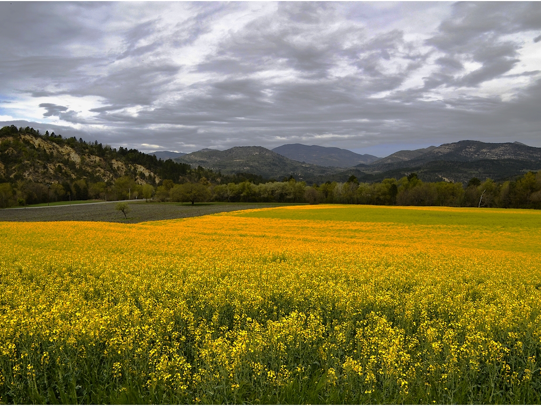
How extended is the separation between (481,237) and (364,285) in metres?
29.0

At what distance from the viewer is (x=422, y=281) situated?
12.3 metres

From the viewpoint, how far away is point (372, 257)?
1712cm

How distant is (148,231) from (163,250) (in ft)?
40.6

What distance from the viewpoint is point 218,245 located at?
2055cm

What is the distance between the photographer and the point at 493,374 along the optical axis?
6.25 meters

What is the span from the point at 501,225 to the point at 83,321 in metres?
49.3

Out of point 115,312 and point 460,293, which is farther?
point 460,293

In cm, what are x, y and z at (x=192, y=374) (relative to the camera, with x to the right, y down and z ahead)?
(-148, 326, 624)

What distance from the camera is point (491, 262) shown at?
17.7 m

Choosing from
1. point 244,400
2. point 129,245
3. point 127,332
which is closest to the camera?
point 244,400

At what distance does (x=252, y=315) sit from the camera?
862 cm

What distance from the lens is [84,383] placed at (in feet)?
19.1

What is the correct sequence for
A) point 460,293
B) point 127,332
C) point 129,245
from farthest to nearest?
1. point 129,245
2. point 460,293
3. point 127,332

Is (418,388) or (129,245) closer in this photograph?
(418,388)

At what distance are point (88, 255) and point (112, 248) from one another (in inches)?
106

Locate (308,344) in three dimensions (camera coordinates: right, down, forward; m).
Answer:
(0.75, 2.85, 6.73)

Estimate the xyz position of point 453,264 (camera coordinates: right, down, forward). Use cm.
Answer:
(876, 297, 1626)

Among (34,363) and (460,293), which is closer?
(34,363)

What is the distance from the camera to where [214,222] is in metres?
47.9

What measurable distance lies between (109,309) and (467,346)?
797cm

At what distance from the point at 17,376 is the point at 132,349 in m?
1.90

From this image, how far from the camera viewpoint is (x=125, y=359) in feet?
19.5
